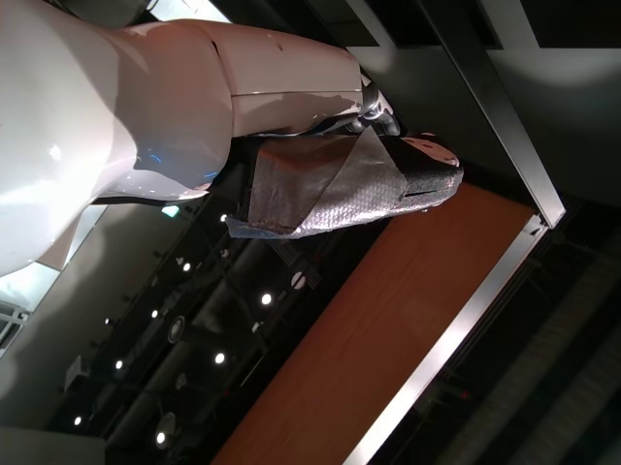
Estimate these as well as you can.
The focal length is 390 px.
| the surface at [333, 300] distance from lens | 79.0 centimetres. |
